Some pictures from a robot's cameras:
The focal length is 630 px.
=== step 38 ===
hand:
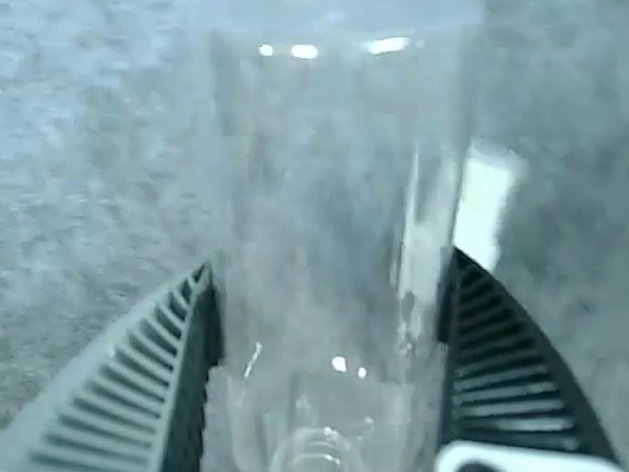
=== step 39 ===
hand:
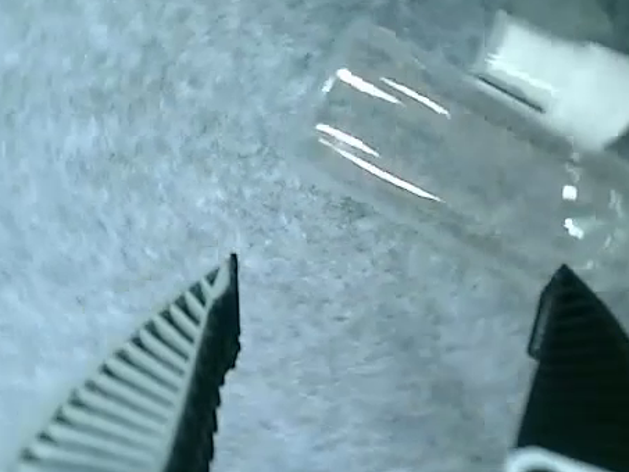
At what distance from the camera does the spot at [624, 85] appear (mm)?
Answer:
167 millimeters.
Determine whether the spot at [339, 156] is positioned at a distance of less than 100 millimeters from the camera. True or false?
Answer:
False.
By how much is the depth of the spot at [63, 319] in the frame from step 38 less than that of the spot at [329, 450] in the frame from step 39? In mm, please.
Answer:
35 millimeters.
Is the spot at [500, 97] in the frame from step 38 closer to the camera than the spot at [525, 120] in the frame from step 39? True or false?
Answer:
True.
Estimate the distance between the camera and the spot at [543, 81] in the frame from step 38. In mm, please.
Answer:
147 millimeters.
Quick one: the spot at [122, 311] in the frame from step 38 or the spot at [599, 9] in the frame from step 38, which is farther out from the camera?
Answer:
The spot at [122, 311] in the frame from step 38.
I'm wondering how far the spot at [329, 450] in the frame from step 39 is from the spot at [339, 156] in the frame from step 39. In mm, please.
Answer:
107 millimeters.
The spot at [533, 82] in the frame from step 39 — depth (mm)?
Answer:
170 millimeters.
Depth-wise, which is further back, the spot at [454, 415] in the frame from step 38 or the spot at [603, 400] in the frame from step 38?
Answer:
The spot at [603, 400] in the frame from step 38.
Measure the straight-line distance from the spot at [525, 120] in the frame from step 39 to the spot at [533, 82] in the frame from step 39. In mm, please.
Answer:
12 millimeters.
